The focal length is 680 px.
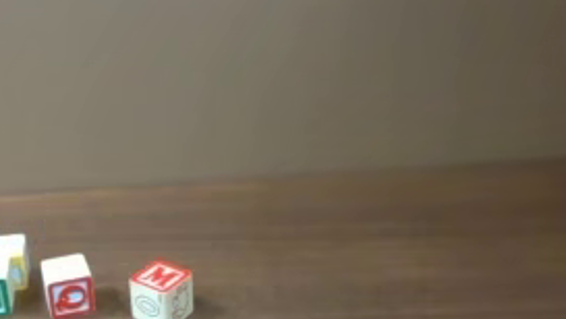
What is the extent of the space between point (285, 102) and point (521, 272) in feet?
0.803

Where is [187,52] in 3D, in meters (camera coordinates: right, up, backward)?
(-0.084, 0.093, -0.585)

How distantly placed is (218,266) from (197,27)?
213mm

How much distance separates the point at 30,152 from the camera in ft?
1.936

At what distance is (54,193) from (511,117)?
434 mm

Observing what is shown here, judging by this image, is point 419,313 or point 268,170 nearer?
point 419,313

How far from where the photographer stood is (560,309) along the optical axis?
1.499ft

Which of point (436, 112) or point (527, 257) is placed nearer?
point (527, 257)

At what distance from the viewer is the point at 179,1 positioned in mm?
567

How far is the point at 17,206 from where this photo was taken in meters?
0.573

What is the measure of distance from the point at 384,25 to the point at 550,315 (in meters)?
0.283

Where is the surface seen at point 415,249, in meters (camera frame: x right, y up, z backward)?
(0.096, -0.068, -0.523)

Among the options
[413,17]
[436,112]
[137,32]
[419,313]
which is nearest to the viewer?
[419,313]

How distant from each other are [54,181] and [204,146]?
14.4 cm

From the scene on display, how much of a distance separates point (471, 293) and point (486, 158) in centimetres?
24.7

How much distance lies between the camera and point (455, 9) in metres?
0.623

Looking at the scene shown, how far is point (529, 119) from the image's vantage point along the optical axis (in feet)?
2.240

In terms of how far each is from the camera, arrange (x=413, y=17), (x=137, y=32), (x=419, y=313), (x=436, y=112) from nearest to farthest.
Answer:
(x=419, y=313) < (x=137, y=32) < (x=413, y=17) < (x=436, y=112)

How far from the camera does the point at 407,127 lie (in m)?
0.659

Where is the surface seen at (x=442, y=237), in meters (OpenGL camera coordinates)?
(0.120, -0.061, -0.542)

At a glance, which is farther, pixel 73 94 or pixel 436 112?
pixel 436 112

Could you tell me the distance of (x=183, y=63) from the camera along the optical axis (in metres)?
0.589

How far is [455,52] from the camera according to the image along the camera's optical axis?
0.639 meters
